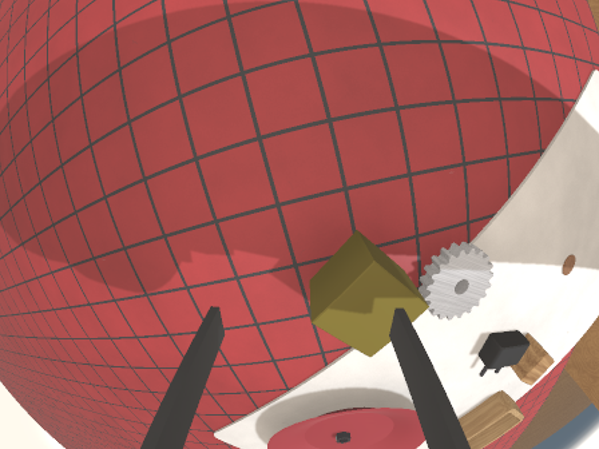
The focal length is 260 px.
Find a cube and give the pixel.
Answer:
[532,362]

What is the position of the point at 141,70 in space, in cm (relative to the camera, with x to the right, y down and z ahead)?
(-8.6, -8.4, 10.8)

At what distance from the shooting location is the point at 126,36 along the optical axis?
100 millimetres

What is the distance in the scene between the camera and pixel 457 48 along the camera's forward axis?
0.100 meters

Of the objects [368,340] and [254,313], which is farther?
[254,313]

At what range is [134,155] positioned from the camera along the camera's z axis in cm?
12.2

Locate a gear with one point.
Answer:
[451,273]

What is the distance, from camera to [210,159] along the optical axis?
123mm

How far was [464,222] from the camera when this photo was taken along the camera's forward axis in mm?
130

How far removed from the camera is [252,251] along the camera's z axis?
0.137 metres

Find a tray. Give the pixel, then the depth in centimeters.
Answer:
[490, 416], 16.6 centimeters

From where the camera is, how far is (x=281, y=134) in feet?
0.390

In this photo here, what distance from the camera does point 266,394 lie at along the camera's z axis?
17.5 centimetres

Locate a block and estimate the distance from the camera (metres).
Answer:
[361, 295], 0.101 metres

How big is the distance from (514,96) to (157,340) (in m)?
0.287

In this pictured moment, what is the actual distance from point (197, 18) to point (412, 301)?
6.79 inches

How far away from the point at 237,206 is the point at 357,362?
0.128m

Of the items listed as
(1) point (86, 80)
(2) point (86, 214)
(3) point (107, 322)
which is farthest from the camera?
(3) point (107, 322)

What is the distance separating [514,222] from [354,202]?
10.6 cm

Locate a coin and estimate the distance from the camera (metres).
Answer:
[568,265], 0.133 metres

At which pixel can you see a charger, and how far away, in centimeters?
(503, 350), 13.3 centimeters

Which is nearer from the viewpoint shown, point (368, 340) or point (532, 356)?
point (368, 340)

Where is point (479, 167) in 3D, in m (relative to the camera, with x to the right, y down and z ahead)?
(0.099, -0.032, 0.120)
